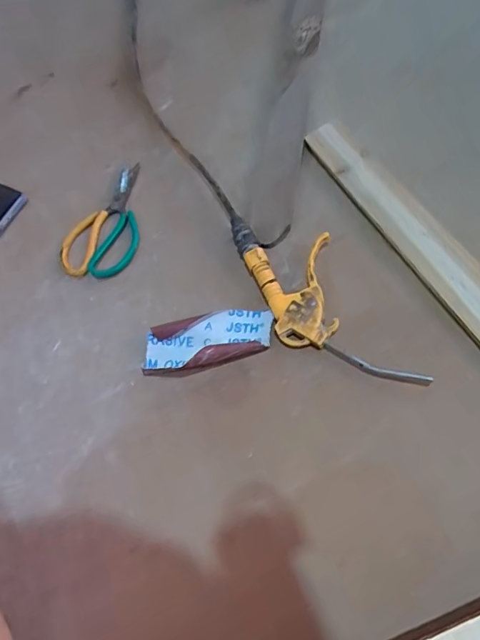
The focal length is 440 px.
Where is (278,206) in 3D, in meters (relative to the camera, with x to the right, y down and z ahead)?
(0.046, -0.134, 0.522)

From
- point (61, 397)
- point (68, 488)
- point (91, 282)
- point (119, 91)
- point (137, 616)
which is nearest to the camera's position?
point (137, 616)

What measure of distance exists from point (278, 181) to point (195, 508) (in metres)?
0.379

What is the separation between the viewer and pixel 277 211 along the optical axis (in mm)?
520

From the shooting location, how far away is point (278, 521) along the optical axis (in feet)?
1.259

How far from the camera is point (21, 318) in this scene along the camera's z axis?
58.4cm

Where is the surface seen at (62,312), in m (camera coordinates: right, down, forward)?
(-0.225, -0.010, 0.562)

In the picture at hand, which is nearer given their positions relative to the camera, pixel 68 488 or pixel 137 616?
pixel 137 616

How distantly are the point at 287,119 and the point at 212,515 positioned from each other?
1.591ft

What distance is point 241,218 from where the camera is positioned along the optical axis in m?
0.524

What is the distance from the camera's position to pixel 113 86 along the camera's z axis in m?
0.783

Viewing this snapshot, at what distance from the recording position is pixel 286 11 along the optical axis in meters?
0.710

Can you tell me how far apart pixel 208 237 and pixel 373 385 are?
26.8 cm

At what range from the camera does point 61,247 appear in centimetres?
59.4

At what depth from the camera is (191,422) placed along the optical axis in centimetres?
44.5

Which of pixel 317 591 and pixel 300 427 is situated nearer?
pixel 317 591

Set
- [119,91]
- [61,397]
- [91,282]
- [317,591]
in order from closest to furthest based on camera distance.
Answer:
[317,591] → [61,397] → [91,282] → [119,91]

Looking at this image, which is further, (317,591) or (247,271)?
(247,271)

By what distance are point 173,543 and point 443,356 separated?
0.983 feet

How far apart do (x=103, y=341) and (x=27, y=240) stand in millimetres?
229

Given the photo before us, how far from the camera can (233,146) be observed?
612mm

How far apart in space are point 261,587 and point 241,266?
320 mm

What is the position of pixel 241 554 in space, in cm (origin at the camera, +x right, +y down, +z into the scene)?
(0.1, 20.3, 38.3)
